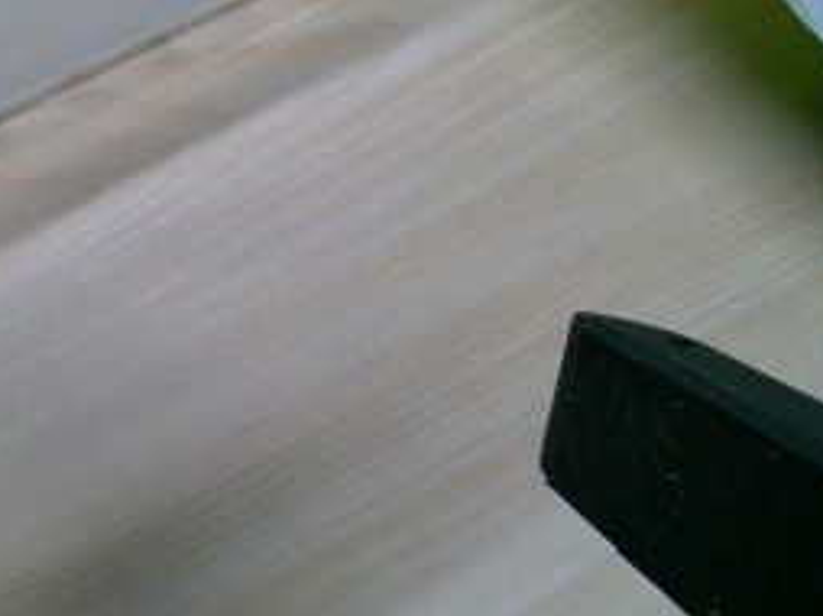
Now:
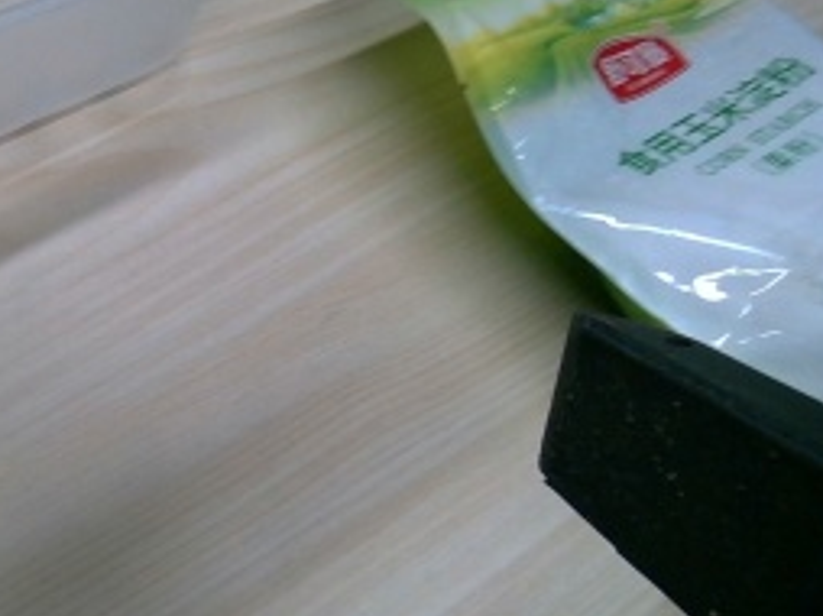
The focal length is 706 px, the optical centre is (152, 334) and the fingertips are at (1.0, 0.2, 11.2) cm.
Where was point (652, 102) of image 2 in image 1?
out of view
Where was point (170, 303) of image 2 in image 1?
[390, 172]
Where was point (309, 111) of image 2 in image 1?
out of view
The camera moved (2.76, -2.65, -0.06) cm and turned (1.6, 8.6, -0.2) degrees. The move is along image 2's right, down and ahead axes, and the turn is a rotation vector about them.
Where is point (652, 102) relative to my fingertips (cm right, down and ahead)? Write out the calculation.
In image 1: out of view, so can't triangulate
Estimated depth ≈ 20.0 cm
Right of the camera ≈ 14.4 cm
Down from the camera ≈ -6.7 cm
Offset = (right, down, depth) − fingertips = (14.4, -6.7, 20.0) − (1.0, 0.2, 11.2) = (13.4, -6.9, 8.8) cm
Would the fingertips close on that exact spot? no
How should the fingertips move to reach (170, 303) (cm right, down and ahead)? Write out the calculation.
In image 1: (390, 172)
Lens distortion: small
Without the rotation = (390, 172) rotated by (-1.6, -8.6, 0.2) degrees = (276, 199)
Shift in x = 276 − 170 = 106 px
Pixels from centre = 276 − 152 = 124 px
Depth = (focal length × move right − pixels from centre × move ahead) / shift = (706 × 2.76 − 124 × (-0.06)) / 106 = (1948.56 − (-7.44)) / 106 = 1956 / 106 = 18.5 cm
Right of the camera = (x − centre x) × depth / focal length = (170 − 152) × 18.5 / 706 = 0.5 cm
Down from the camera = (y − centre y) × depth / focal length = (303 − 334) × 18.5 / 706 = -0.8 cm
Offset = (right, down, depth) − fingertips = (0.5, -0.8, 18.5) − (1.0, 0.2, 11.2) = (-0.5, -1.0, 7.3) cm
Would the fingertips close on that exact spot? no
